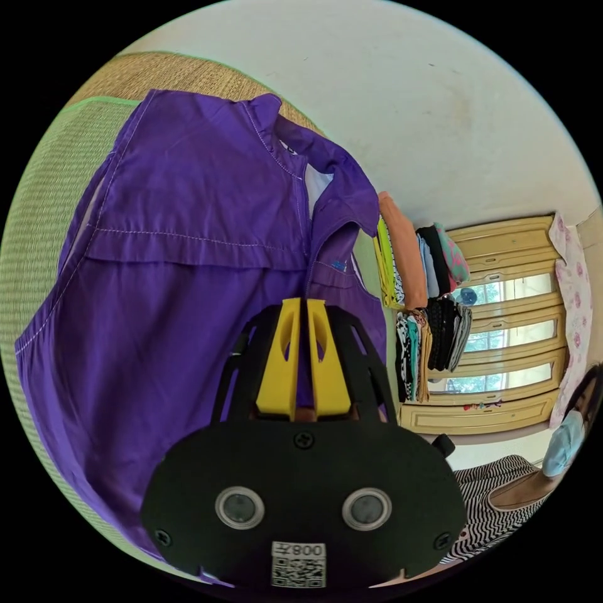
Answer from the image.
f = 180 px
the surface at (x=249, y=304) depth (cm)	15
camera-to-surface at (x=456, y=279) distance (cm)	68
the surface at (x=166, y=208) depth (cm)	9
distant one of the surface at (x=445, y=403), the surface at (x=190, y=249)	surface at (x=445, y=403)
the surface at (x=152, y=322) depth value (cm)	9
the surface at (x=161, y=306) z-depth (cm)	9
